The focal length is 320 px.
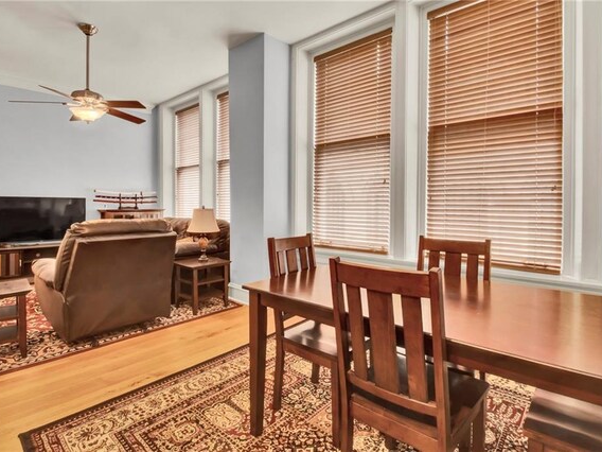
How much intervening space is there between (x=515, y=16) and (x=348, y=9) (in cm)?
141

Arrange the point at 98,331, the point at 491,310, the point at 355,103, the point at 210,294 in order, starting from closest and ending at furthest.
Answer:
the point at 491,310
the point at 98,331
the point at 355,103
the point at 210,294

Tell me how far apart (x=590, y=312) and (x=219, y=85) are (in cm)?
502

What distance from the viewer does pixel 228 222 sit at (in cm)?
470

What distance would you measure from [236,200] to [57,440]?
2.65m

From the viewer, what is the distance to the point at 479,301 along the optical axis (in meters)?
1.32

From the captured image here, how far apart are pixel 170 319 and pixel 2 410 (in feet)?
4.83

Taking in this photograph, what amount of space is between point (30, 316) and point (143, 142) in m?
3.83

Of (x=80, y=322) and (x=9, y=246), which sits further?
(x=9, y=246)

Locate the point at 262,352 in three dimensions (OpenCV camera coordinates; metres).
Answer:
(-0.20, 0.64, 1.64)

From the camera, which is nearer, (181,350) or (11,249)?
(181,350)

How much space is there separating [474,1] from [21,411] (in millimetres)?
4182

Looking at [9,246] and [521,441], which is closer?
[521,441]

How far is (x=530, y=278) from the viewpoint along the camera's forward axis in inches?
88.9

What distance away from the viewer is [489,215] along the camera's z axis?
253 centimetres

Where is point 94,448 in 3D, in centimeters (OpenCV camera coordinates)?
(-98, 106, 155)

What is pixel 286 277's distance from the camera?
71.4 inches

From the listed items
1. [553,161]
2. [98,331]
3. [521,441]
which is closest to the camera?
[521,441]

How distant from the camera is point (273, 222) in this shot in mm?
3588

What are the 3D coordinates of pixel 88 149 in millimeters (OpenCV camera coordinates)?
(-3602, -1303, 5519)

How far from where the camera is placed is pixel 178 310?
358cm

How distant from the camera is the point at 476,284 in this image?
162 cm

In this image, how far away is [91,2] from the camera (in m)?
3.00
